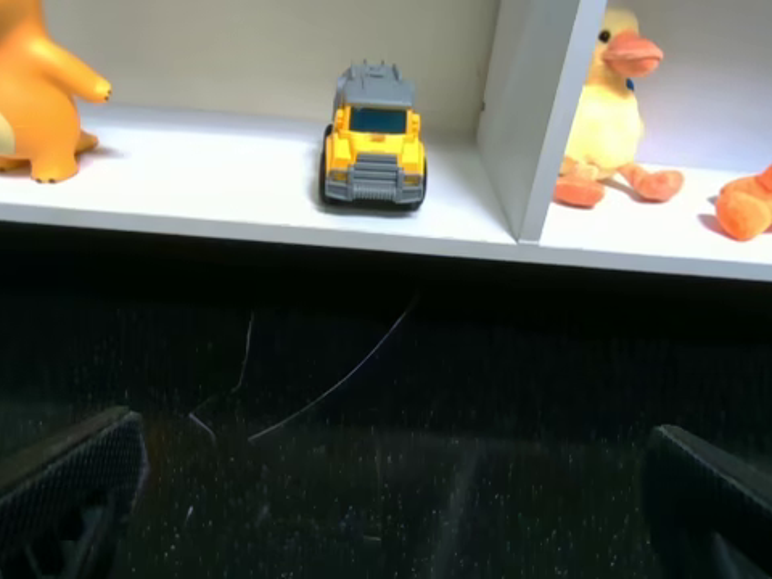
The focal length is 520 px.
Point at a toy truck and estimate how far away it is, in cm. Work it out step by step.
Pixel: (373, 151)
Opposite edges: (371, 202), (382, 65)
Span in pixels = √((382 − 371)² + (202 − 65)²) = 137 px
Real span ≈ 8.0 cm
Depth = focal length × real span ÷ span in pixels = 520 × 8.0 ÷ 137 = 30.4 cm
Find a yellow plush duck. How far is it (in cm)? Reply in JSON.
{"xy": [607, 134], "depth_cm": 34.2}
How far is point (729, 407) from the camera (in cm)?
32.6
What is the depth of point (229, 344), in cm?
34.5
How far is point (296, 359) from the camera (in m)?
0.337
